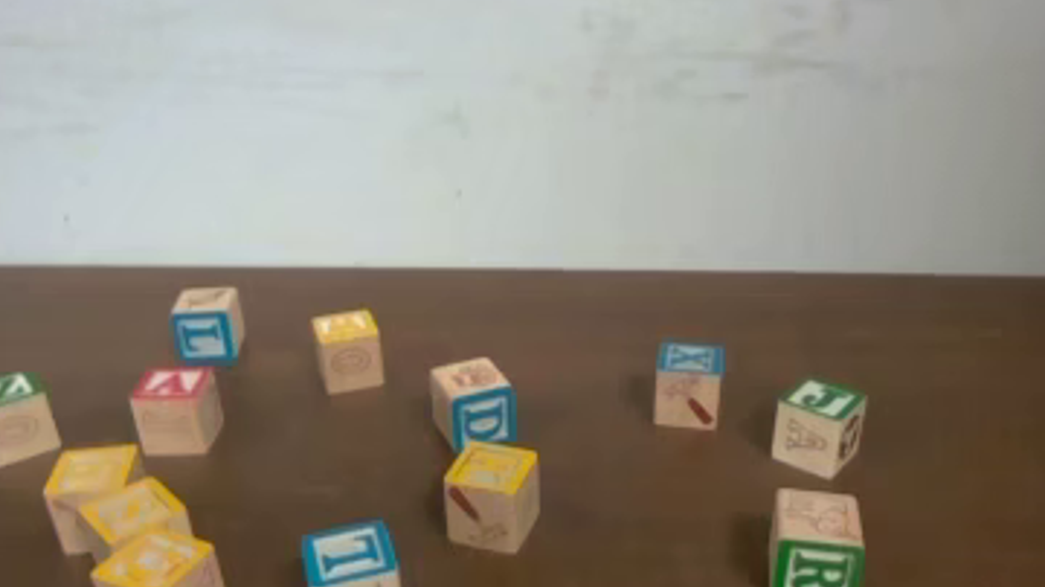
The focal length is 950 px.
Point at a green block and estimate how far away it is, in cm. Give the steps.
Position in the image: (817, 573)
Edges: (774, 570), (861, 578)
Apparent span = sqrt((861 - 774)**2 + (578 - 570)**2) = 87 px
True span ~ 3.1 cm
Depth = focal length * true span / apparent span = 950 * 3.1 / 87 = 33.9 cm
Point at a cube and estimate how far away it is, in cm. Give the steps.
Position in the image: (489, 483)
Edges: (492, 446), (492, 550)
Apparent span = 550 - 446 = 104 px
True span ~ 4.1 cm
Depth = focal length * true span / apparent span = 950 * 4.1 / 104 = 37.5 cm
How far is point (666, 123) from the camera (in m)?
0.582
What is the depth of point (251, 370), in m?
0.513
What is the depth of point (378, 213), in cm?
61.7
